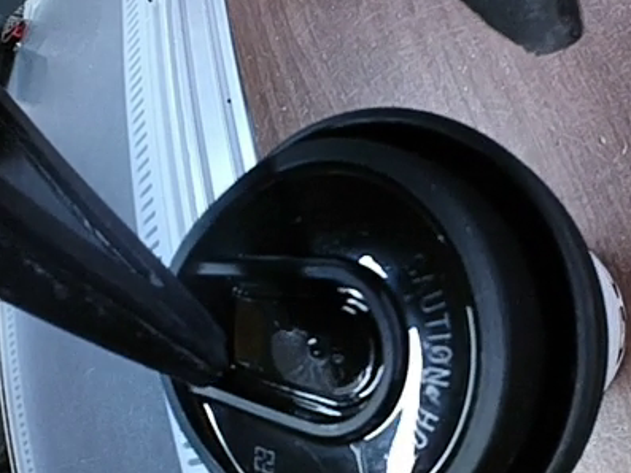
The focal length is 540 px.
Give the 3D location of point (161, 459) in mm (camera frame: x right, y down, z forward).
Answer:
(-106, 148, 333)

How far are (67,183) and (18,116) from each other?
1.9cm

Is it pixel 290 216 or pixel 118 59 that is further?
pixel 118 59

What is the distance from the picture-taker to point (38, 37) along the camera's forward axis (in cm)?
66.5

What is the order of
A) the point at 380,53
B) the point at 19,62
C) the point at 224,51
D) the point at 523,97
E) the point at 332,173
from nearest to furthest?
the point at 332,173, the point at 523,97, the point at 380,53, the point at 224,51, the point at 19,62

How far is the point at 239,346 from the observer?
10.0 centimetres

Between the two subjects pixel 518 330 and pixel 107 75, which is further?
pixel 107 75

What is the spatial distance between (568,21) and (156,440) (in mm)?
346

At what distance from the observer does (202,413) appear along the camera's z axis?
3.96 inches

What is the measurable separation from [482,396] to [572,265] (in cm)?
2.4

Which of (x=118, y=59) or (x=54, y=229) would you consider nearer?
(x=54, y=229)

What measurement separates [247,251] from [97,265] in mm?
37

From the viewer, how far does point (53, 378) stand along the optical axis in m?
0.477

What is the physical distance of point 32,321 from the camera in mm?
529

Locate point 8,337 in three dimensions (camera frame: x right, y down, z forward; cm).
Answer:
(-38.6, 12.2, 59.5)

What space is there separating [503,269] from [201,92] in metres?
0.305

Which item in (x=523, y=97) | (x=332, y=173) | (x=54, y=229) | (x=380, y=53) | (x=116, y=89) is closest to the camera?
(x=54, y=229)

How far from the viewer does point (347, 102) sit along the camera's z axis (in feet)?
0.839

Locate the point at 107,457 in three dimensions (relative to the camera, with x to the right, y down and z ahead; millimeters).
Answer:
(-170, 175, 388)

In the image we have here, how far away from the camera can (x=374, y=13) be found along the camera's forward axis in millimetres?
251

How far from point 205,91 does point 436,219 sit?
0.291 m

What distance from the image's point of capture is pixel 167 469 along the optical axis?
1.073 ft

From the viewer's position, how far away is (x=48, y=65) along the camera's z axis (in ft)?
1.978
